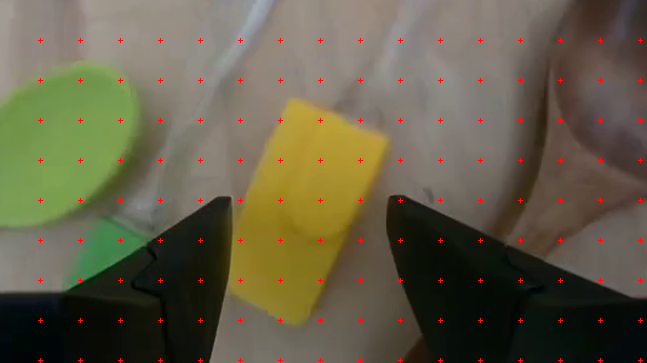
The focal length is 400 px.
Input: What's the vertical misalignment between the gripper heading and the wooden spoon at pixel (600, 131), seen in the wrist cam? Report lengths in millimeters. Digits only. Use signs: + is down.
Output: -25
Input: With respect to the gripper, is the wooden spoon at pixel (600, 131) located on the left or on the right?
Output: right
